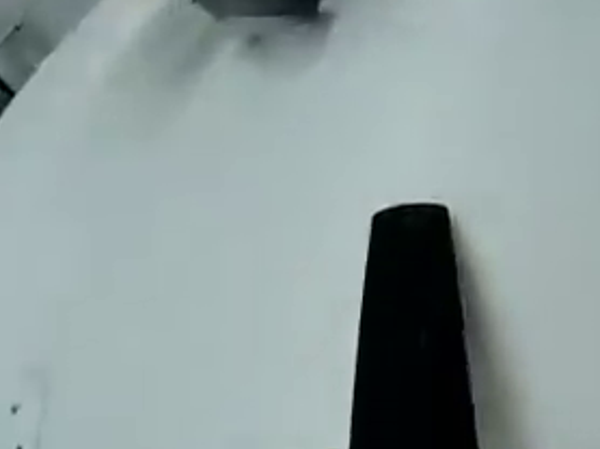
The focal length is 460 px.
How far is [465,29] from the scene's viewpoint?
29.0 cm

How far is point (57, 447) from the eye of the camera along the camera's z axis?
244 mm

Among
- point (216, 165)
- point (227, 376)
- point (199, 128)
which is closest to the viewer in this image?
point (227, 376)

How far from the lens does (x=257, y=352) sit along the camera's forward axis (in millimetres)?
217

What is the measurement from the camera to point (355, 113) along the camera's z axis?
0.283 metres

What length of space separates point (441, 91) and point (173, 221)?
0.192 meters

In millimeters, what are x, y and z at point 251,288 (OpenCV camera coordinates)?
(-26, 33, 241)

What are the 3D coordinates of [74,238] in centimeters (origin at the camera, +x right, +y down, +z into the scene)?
(-19.2, 1.1, 35.1)

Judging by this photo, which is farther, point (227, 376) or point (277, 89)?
point (277, 89)

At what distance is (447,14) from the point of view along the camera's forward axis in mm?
310

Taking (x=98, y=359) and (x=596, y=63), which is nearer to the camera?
(x=596, y=63)

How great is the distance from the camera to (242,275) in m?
0.248

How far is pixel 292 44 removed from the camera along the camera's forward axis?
368 mm

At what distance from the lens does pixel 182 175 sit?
0.324 meters

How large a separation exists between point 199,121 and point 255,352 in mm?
207

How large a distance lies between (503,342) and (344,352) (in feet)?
0.230

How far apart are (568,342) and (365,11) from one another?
309mm

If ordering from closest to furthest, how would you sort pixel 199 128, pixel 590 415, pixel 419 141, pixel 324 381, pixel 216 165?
pixel 590 415 → pixel 324 381 → pixel 419 141 → pixel 216 165 → pixel 199 128

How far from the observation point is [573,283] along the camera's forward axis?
16.6cm

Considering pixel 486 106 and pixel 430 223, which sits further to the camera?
pixel 486 106

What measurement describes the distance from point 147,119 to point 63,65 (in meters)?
0.437

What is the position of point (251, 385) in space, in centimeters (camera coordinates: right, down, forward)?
(-2.6, 7.6, 20.9)

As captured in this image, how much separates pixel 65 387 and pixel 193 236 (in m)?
0.139
